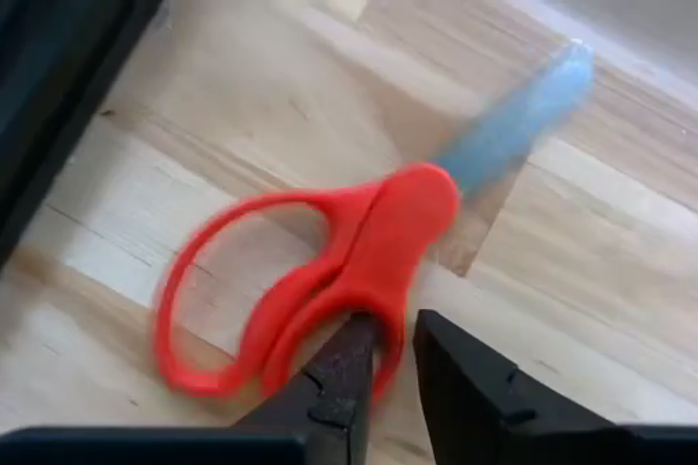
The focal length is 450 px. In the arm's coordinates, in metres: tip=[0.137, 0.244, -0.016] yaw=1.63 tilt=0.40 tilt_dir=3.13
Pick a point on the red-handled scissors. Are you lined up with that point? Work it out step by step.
Red-handled scissors: at (392, 214)
Spot straight below the gripper: (395, 330)
Gap right in the picture ≈ -0.002 m
Gap up in the picture ≈ 0.027 m
Picture right, in the arm's axes = (cos(yaw), sin(yaw)) = (cos(1.63), sin(1.63)) = (-0.059, 0.998)
Picture up, in the arm's axes = (-sin(yaw), cos(yaw)) = (-0.998, -0.059)
Move = gap right × picture right + gap up × picture up = -0.002 × (-0.059, 0.998) + 0.027 × (-0.998, -0.059) = (-0.027, -0.004) m
New position = tip + move = (0.137, 0.244) + (-0.027, -0.004) = (0.110, 0.240) m
Length of the move = √((-0.027)² + (-0.004)²) = 0.027 m
Lined up (within 0.02 m)? 0.027 ≥ 0.02, so no
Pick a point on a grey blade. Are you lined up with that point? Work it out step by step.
Grey blade: at (490, 149)
Spot straight below the gripper: (395, 330)
Gap right in the picture ≈ 0.023 m
Gap up in the picture ≈ 0.044 m
Picture right, in the arm's axes = (cos(yaw), sin(yaw)) = (cos(1.63), sin(1.63)) = (-0.059, 0.998)
Picture up, in the arm's axes = (-sin(yaw), cos(yaw)) = (-0.998, -0.059)
Move = gap right × picture right + gap up × picture up = 0.023 × (-0.059, 0.998) + 0.044 × (-0.998, -0.059) = (-0.045, 0.020) m
New position = tip + move = (0.137, 0.244) + (-0.045, 0.020) = (0.092, 0.264) m
Length of the move = √((-0.045)² + 0.020²) = 0.049 m
Lined up (within 0.02 m)? 0.049 ≥ 0.02, so no
